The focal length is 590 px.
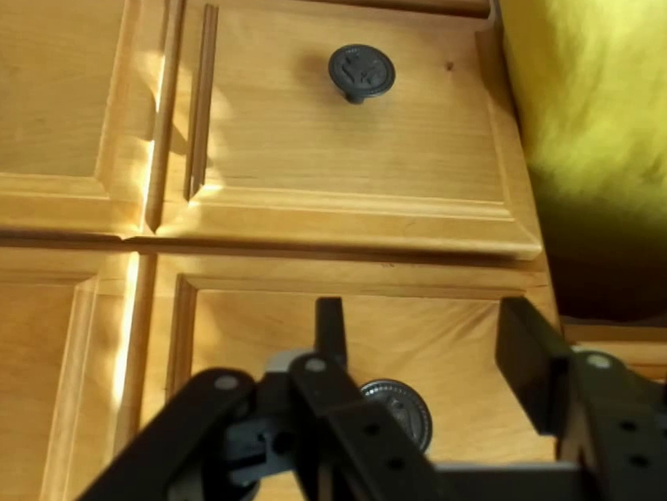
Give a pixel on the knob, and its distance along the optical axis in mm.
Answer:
(409, 407), 203 mm

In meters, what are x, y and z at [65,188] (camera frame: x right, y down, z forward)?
(-0.112, -0.026, 0.242)

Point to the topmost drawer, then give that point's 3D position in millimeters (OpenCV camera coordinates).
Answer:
(260,328), at (-28, 30, 226)

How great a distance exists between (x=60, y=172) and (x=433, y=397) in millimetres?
178

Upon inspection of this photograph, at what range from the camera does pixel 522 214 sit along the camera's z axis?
0.276m

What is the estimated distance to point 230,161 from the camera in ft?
0.850

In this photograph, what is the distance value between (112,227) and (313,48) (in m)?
0.134

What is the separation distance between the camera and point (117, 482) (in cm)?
8.9

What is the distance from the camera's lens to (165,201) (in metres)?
0.250

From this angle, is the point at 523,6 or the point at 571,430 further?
the point at 523,6

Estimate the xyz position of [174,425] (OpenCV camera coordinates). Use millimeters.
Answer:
(-28, 31, 103)

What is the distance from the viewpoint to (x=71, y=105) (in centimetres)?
25.8

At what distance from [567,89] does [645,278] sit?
0.637ft

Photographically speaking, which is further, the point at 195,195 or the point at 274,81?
the point at 274,81

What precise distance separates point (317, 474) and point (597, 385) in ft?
0.185

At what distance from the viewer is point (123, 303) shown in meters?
0.228

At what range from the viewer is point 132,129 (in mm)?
259

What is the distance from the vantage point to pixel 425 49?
30.7 centimetres

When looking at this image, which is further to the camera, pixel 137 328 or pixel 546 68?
pixel 546 68
